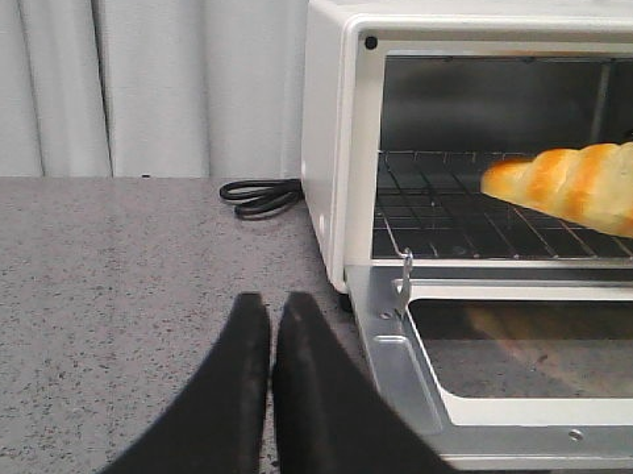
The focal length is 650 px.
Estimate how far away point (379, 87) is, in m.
0.387
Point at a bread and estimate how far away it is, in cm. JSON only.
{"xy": [625, 188], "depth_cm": 38.3}
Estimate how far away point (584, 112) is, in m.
0.581
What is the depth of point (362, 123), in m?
0.391
